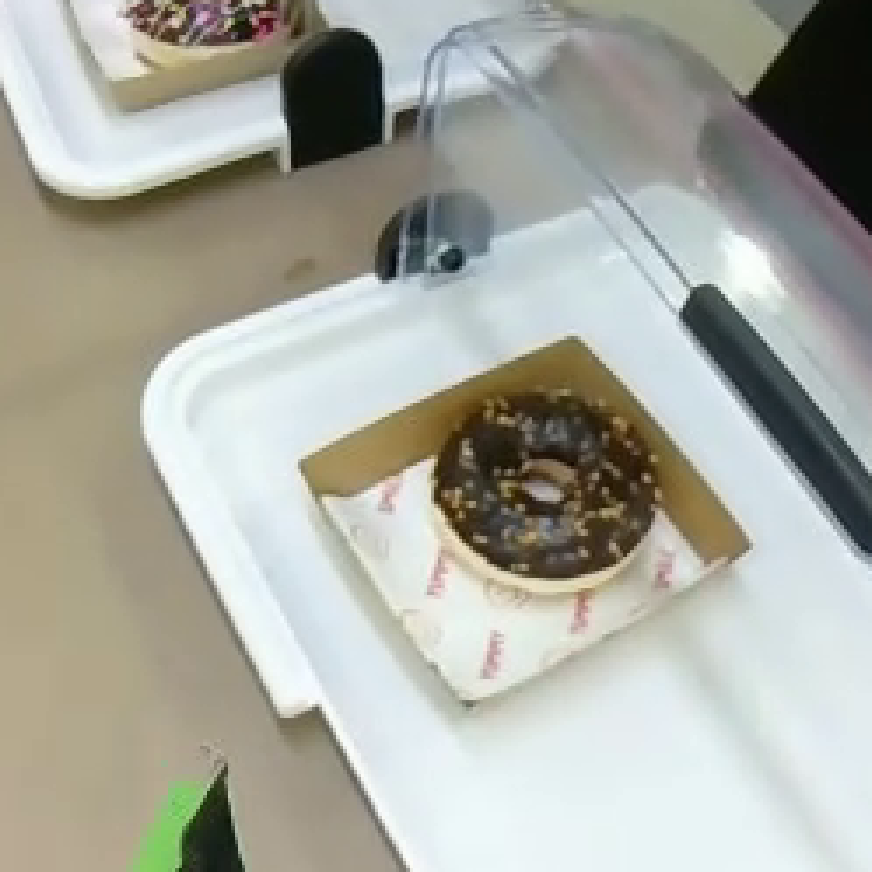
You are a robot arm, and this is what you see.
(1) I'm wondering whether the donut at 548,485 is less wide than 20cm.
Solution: yes
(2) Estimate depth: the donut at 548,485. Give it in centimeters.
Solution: 52.7
